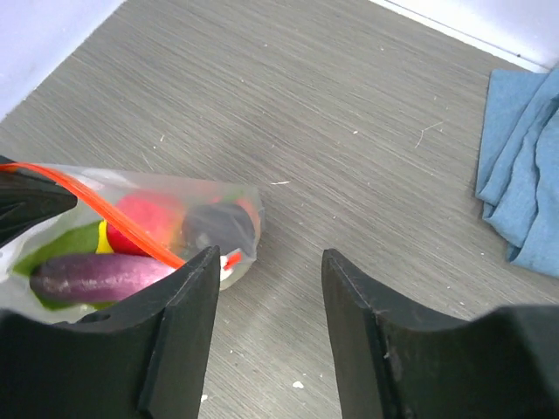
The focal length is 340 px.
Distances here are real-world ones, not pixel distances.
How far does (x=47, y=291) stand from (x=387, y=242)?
0.35 meters

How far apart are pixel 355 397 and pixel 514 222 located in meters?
0.37

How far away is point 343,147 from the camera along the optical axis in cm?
45.6

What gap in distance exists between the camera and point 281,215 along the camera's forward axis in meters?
0.44

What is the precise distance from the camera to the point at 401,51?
494 millimetres

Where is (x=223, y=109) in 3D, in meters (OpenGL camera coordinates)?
(-0.074, 0.150, -0.494)

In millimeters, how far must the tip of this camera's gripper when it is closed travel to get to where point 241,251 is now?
127

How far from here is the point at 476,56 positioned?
478mm

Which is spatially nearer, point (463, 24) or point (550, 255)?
point (550, 255)

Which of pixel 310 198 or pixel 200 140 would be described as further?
pixel 200 140

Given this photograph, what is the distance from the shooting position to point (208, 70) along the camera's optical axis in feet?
1.70

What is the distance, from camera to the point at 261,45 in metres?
0.52

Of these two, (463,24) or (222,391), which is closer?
(222,391)

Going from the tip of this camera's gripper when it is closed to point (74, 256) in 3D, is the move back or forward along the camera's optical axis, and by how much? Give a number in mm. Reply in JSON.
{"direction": "forward", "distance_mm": 129}

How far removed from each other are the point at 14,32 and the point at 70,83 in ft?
0.37

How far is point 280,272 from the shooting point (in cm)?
41.3

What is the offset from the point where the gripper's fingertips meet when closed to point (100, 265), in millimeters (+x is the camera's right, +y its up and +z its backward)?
(-139, -25, -128)

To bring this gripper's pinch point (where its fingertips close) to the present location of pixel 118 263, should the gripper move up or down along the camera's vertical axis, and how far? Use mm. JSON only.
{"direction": "down", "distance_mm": 23}

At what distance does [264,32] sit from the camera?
53.0 centimetres

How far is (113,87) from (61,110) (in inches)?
3.40

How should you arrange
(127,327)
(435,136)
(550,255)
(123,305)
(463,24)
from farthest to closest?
(463,24)
(435,136)
(550,255)
(123,305)
(127,327)

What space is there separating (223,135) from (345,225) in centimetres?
21.0

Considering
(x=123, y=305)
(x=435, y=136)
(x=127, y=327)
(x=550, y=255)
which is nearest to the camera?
(x=127, y=327)

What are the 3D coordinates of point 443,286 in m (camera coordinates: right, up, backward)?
(0.192, -0.084, -0.389)

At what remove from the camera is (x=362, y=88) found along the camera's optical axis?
48.1 centimetres

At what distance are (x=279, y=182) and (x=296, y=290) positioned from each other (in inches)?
5.53

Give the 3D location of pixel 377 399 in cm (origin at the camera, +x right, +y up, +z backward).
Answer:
(2.2, -4.0, -7.3)
